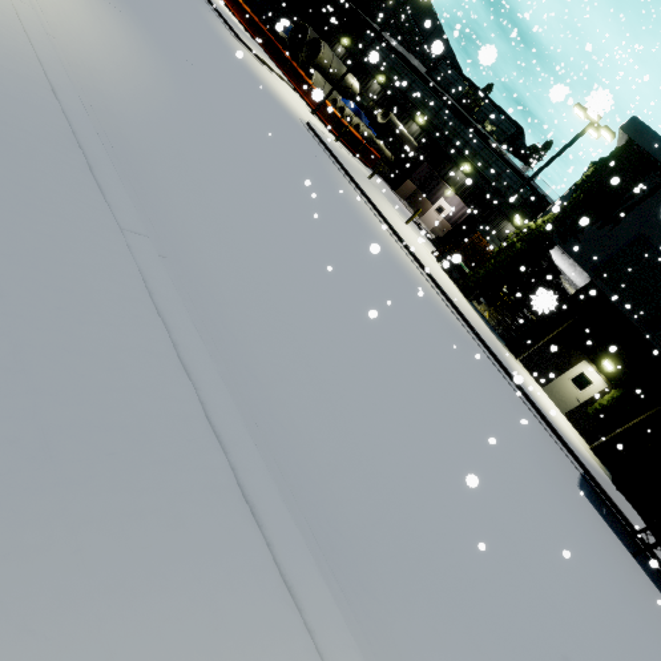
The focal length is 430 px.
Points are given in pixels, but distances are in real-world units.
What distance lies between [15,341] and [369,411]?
461 cm

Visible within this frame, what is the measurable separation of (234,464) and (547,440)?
1426 cm

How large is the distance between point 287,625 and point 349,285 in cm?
778

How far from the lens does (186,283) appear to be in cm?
528

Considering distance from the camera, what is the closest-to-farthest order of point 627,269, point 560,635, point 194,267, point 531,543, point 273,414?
point 273,414 < point 194,267 < point 560,635 < point 531,543 < point 627,269

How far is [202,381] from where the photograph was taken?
3.87 m

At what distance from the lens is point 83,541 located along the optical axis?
94.5 inches

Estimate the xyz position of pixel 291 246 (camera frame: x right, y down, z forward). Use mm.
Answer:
(-787, -1742, 8921)

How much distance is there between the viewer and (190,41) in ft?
51.5

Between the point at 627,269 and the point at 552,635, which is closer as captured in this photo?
the point at 552,635

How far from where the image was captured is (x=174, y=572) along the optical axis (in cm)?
263

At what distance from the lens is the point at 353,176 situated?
2164cm

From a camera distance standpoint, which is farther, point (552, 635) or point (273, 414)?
point (552, 635)

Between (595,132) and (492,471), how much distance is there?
64.6ft

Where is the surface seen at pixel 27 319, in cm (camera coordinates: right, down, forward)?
(-213, -7, 309)

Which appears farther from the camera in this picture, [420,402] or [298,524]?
[420,402]

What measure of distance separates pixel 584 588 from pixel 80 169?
10725 millimetres

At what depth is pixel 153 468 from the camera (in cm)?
300

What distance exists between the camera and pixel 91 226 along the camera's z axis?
4259mm

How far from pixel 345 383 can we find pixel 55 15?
855cm

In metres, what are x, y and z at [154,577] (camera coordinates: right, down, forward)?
(-1.03, 1.46, 2.53)

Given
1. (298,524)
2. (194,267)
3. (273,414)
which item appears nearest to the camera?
(298,524)

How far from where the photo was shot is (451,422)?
8.84 m
